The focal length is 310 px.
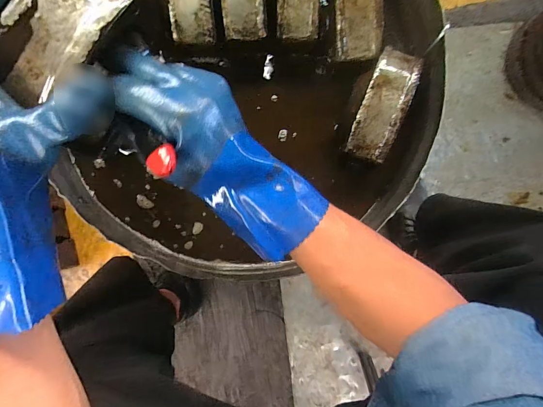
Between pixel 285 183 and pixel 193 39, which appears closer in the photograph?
pixel 285 183

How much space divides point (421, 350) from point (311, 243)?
11.9 centimetres

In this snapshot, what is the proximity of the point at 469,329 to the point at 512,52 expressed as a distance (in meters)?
0.926

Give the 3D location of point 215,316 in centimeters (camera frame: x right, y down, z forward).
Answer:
(-15.0, 30.0, 81.5)

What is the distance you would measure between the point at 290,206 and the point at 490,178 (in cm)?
82.8

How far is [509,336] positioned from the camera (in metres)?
0.220

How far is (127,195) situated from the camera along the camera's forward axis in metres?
0.483

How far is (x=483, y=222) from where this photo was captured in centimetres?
48.7

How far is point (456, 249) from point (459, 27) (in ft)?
2.037

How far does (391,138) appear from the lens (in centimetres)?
41.6

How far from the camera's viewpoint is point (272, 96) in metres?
0.486

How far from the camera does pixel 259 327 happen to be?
811mm

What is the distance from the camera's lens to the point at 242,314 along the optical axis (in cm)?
81.3

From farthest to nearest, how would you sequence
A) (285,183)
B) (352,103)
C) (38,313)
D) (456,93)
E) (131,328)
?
1. (456,93)
2. (352,103)
3. (131,328)
4. (285,183)
5. (38,313)

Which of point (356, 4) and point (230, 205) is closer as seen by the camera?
point (230, 205)

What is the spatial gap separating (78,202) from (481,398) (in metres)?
0.488

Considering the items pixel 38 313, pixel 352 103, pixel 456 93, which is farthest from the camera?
pixel 456 93

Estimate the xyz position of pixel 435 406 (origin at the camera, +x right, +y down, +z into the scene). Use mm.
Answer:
(122, 151, 229)

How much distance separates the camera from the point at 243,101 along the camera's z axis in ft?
1.599

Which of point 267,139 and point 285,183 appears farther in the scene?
point 267,139

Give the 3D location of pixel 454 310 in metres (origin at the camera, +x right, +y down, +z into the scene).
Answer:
(0.145, 0.085, 0.244)

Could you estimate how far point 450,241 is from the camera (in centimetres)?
56.0

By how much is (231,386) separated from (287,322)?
233 millimetres
